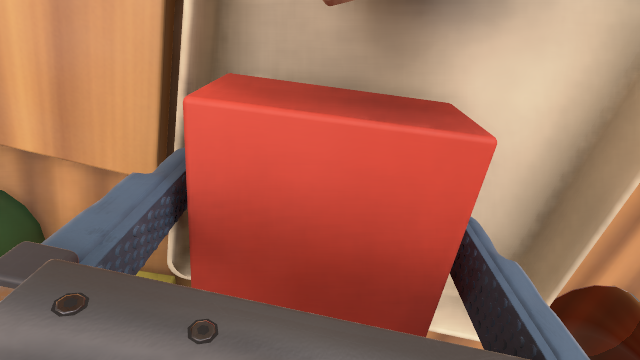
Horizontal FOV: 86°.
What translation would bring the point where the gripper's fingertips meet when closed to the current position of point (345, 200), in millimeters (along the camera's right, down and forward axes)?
(5, -3, -46)

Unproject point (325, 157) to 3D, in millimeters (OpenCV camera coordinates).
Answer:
(2, -7, 101)

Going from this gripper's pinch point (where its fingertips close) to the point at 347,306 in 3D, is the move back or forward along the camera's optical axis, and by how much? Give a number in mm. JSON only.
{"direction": "back", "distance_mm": 27}

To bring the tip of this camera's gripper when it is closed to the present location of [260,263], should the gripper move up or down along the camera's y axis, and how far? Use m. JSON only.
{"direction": "down", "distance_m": 0.019}

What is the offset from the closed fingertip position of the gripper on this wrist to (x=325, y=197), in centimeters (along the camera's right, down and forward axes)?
(-0.2, -0.4, -4.6)

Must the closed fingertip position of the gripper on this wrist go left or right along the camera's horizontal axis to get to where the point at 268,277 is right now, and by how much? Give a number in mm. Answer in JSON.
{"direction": "left", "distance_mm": 21}

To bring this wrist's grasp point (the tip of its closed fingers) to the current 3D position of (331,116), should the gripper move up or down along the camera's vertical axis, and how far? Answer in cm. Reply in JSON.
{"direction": "up", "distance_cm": 2.8}

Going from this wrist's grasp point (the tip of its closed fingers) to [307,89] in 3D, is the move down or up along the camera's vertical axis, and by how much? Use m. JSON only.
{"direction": "up", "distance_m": 0.042}

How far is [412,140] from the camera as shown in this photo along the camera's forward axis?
9.8 centimetres

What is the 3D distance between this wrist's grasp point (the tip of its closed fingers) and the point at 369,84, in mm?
62

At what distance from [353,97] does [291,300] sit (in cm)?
7.6

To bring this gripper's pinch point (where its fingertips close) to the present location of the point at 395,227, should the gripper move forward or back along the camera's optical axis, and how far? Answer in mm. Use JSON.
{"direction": "back", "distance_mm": 42}

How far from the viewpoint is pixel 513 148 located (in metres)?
0.180

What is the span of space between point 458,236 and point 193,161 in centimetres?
8.6

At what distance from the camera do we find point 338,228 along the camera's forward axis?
0.365 feet

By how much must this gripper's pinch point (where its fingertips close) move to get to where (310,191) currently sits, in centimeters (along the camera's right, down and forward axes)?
(-0.6, -0.6, -4.6)

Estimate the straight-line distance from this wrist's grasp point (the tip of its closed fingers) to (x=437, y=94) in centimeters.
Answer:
7.7

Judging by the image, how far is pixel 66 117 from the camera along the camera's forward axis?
17.5cm

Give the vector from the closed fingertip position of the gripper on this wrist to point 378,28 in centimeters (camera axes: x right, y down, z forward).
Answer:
(2.3, -7.9, 0.5)
